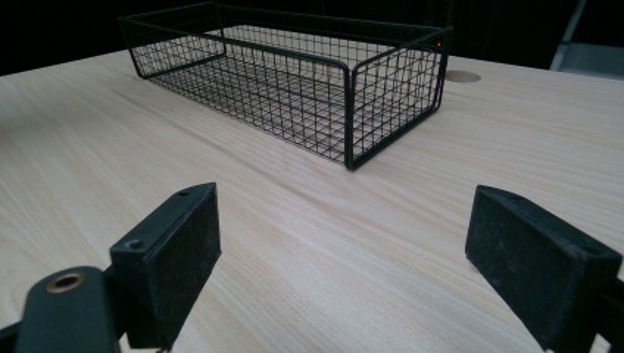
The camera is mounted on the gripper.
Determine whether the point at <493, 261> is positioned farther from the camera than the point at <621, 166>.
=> no
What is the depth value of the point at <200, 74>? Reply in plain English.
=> Depth: 44.0 cm.
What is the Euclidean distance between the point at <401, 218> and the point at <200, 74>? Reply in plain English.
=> They're about 36.0 cm apart.
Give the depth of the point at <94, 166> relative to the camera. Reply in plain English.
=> About 26.5 cm from the camera.
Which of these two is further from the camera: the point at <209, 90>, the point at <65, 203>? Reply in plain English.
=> The point at <209, 90>.
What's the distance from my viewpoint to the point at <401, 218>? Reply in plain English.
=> Close to 19.8 cm.
